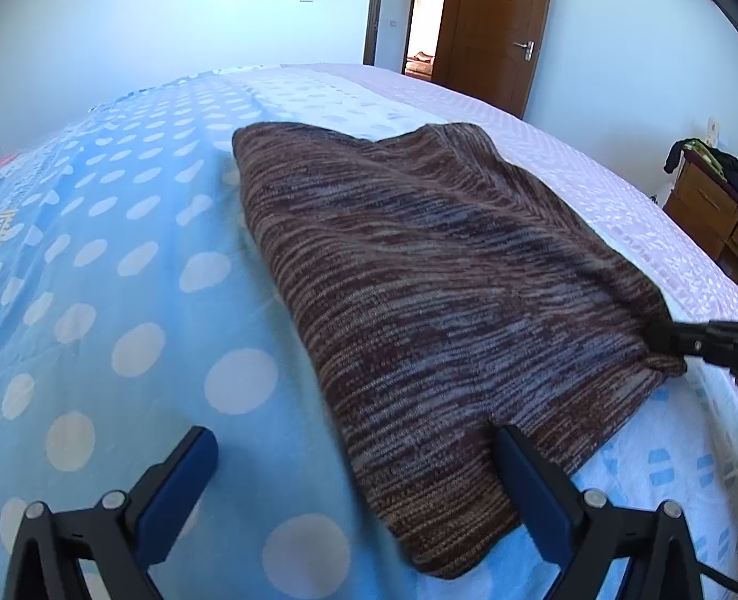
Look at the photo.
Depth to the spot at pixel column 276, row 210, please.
14.5 centimeters.
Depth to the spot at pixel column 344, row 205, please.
15.2 centimeters.
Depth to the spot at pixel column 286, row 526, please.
8.5 centimeters.
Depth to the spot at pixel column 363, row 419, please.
9.3 centimeters.
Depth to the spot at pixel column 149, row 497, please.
5.8 centimeters.
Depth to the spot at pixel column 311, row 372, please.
12.6 centimeters.
